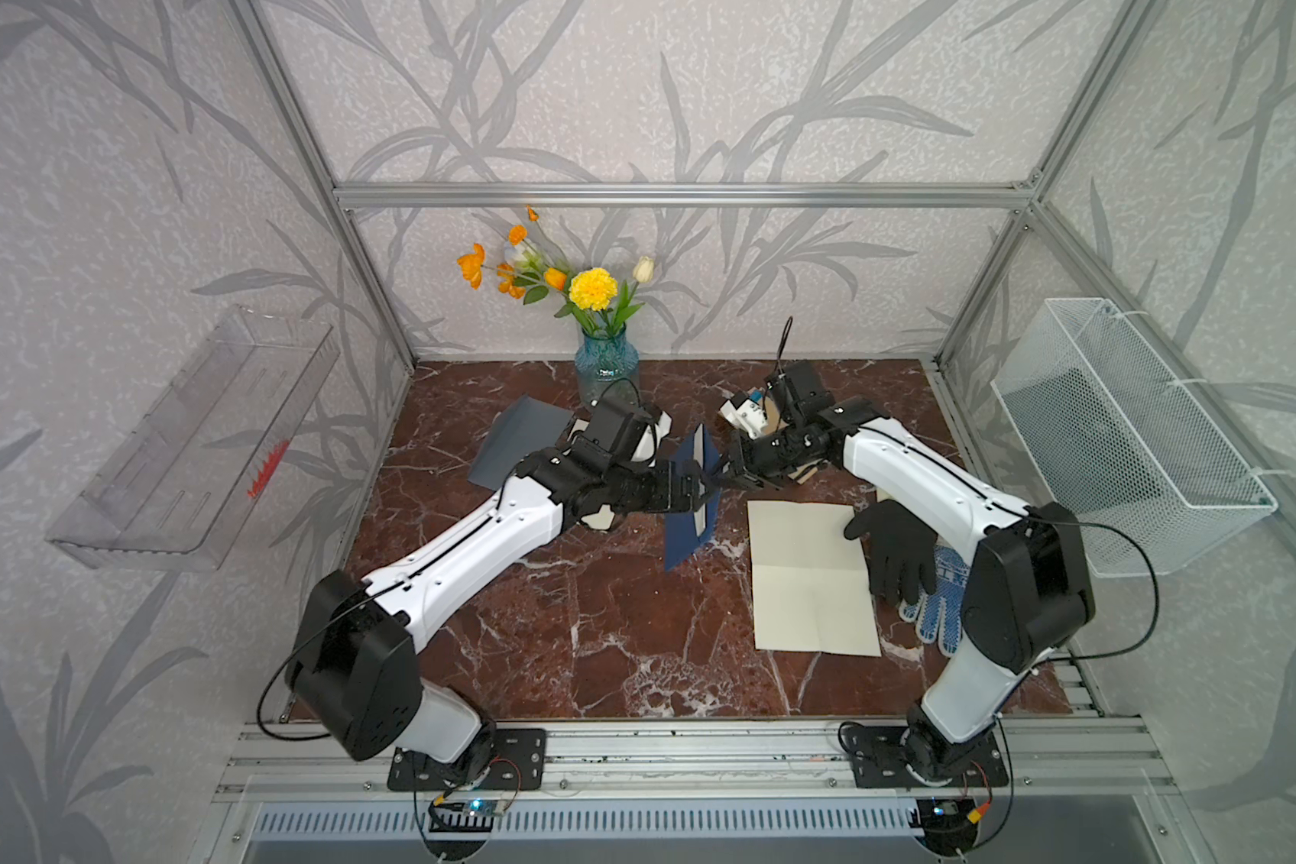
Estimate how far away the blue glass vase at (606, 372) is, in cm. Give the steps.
True size ≈ 12.0 cm
Opposite edges: (575, 372), (638, 372)
Apparent size = 638 − 575 = 63 px
Focal length ≈ 560 px
Distance = focal length × true size ÷ apparent size = 560 × 12.0 ÷ 63 = 106.7 cm
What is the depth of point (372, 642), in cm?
41.0
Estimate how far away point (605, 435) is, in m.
0.620
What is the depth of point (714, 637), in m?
0.859
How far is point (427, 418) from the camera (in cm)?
113.4
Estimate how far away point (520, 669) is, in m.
0.828
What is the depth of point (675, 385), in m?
1.188
